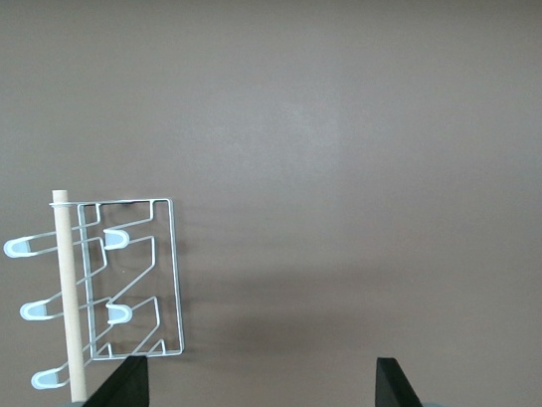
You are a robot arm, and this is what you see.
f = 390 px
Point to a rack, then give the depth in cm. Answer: 131,278, 56.7 cm
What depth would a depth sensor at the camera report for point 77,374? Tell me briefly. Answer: Close to 40.4 cm.
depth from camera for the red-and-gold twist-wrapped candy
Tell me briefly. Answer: I can't answer that: there isn't a red-and-gold twist-wrapped candy in the photo.
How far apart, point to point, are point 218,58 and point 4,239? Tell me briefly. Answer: Roughly 40.3 cm in a straight line.
